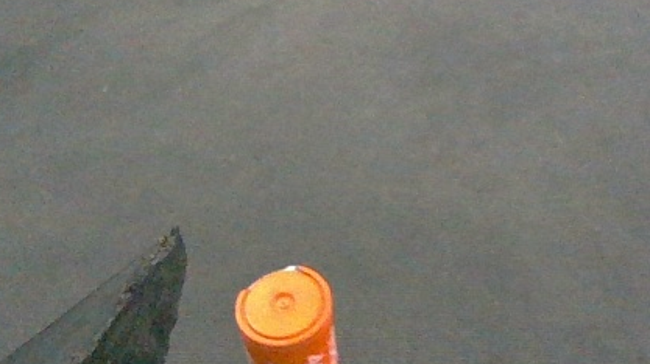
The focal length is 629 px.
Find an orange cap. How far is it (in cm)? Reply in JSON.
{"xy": [291, 348], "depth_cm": 27.9}
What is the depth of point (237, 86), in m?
0.617
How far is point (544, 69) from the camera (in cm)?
63.8
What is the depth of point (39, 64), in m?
0.661
